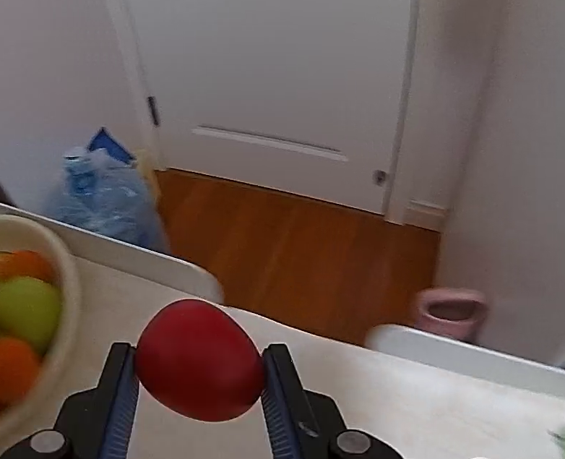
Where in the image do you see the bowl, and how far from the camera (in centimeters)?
(65, 288), 25.9 centimeters

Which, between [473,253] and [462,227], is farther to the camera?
[462,227]

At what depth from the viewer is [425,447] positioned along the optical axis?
0.738ft

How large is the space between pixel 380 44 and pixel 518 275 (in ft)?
2.167

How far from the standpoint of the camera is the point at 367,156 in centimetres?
122.0

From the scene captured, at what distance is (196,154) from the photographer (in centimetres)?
141.9

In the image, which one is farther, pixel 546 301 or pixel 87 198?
pixel 87 198

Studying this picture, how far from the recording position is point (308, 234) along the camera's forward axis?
1.313 metres

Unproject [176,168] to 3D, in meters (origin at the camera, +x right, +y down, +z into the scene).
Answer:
(-0.364, -0.215, 1.500)

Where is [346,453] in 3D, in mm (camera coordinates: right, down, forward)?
(13, 41, 75)

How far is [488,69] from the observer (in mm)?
909

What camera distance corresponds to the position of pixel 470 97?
0.977m

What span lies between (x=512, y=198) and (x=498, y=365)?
0.471m

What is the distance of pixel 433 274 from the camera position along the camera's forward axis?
121.6 cm

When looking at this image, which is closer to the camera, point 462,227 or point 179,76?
point 462,227

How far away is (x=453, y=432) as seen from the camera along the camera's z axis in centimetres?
22.9

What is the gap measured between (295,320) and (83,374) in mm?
894

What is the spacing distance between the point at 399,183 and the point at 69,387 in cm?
113.0
